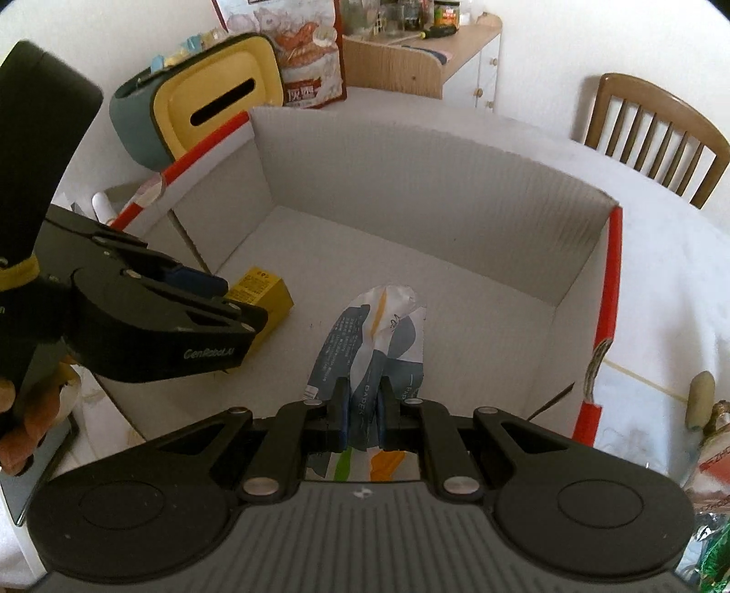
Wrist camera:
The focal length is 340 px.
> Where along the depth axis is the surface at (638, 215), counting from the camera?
0.281 m
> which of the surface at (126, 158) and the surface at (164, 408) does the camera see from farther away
The surface at (126, 158)
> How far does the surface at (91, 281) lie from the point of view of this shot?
0.087 m
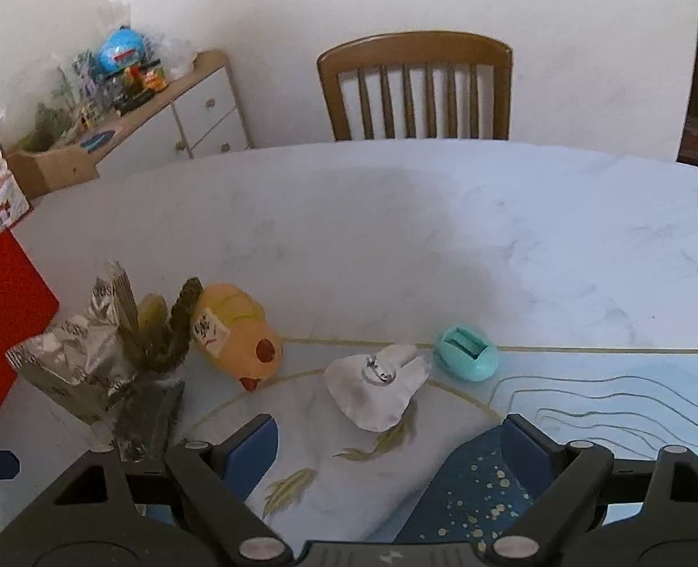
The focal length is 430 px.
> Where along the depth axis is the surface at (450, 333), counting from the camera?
0.245 m
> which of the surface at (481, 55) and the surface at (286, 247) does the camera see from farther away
The surface at (481, 55)
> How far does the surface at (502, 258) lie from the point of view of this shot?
0.311 m
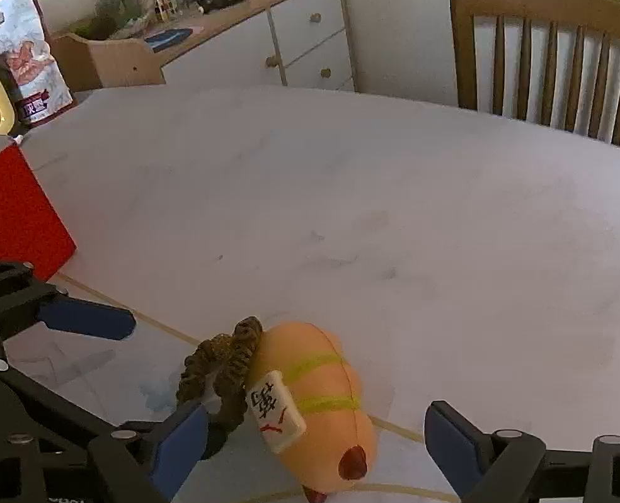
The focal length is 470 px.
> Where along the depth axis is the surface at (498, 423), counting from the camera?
0.194 m
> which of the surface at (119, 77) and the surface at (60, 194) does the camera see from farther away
The surface at (119, 77)
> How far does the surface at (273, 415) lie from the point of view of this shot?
0.172 m
